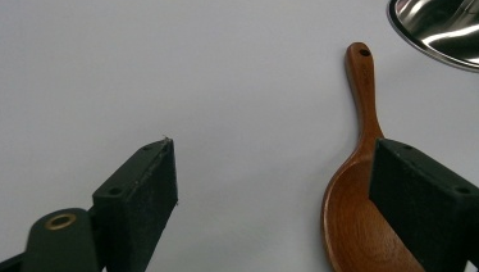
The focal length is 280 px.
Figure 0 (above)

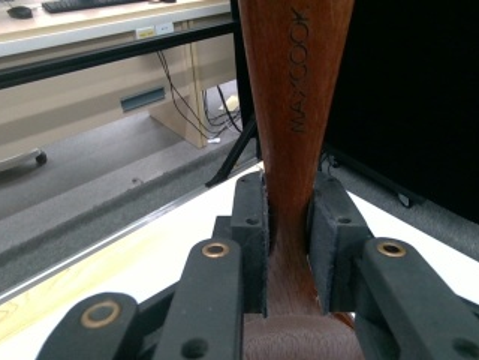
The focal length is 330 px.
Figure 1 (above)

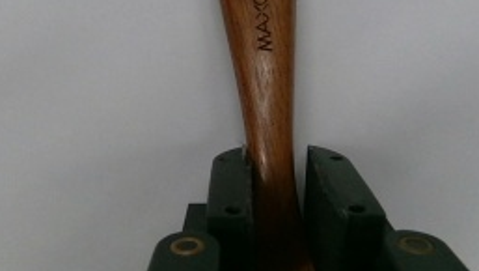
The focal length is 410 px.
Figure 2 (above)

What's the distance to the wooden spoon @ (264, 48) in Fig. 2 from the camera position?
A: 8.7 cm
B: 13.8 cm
A
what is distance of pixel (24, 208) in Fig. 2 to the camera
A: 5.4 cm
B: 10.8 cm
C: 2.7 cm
B
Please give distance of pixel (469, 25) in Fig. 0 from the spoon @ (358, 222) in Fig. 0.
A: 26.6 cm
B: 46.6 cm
A
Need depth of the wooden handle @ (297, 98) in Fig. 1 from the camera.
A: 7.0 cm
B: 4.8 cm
A
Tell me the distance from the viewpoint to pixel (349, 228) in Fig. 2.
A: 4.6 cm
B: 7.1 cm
B
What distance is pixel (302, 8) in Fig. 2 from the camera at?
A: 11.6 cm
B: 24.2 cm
A
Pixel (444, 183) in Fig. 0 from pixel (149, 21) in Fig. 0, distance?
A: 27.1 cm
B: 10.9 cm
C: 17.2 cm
A
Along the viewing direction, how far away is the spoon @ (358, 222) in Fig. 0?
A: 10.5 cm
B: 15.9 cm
B
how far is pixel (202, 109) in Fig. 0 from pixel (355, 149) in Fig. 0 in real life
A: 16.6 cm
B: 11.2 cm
B
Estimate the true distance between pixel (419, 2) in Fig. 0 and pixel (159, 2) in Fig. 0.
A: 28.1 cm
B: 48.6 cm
A
